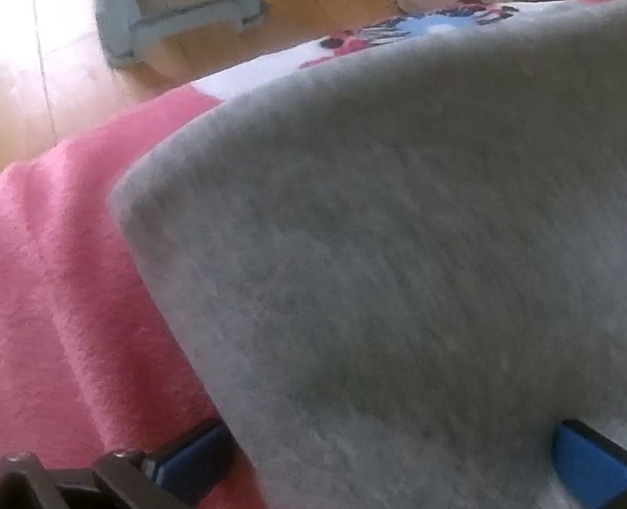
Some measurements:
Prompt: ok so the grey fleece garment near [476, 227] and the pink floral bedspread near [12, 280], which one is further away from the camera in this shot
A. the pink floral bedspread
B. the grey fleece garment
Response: A

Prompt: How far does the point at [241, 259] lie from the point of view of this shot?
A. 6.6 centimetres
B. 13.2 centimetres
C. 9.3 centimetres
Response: B

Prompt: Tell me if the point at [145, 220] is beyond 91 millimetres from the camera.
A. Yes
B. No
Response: A

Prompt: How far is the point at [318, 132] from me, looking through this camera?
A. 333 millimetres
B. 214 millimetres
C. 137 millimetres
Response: C

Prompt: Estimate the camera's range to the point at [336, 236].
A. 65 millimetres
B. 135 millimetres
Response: B

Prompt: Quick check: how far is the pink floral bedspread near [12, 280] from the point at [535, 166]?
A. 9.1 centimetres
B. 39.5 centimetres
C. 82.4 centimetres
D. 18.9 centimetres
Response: D

